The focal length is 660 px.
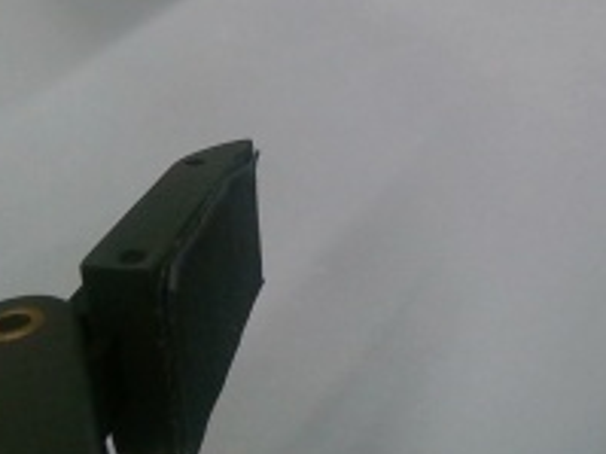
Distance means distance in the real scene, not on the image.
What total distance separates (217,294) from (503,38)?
18.2 cm

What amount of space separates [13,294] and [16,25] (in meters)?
0.093

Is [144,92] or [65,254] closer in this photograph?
[65,254]

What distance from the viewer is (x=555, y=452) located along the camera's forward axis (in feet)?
0.524

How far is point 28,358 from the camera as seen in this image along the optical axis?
70mm

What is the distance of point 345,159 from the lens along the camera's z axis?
200 millimetres

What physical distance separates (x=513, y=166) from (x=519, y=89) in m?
0.033

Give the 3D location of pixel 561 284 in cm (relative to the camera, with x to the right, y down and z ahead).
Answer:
(7.4, 1.7, 18.2)

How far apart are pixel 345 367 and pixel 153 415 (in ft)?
0.314

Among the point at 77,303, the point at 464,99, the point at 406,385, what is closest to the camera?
the point at 77,303

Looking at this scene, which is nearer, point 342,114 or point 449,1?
point 342,114

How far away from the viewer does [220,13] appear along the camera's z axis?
22.7 cm

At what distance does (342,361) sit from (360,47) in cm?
11.0

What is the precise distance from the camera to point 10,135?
0.199 meters

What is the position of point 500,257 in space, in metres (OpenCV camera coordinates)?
(0.057, 0.009, 0.186)

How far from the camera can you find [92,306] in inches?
2.98

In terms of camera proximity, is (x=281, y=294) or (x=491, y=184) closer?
(x=281, y=294)

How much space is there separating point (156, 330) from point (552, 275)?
0.139 metres

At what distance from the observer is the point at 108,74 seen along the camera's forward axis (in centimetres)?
21.2

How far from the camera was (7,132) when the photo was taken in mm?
200

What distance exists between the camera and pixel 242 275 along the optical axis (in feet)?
0.327

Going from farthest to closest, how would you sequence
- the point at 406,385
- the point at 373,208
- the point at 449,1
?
the point at 449,1, the point at 373,208, the point at 406,385

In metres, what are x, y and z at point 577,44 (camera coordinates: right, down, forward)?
(0.102, -0.068, 0.231)
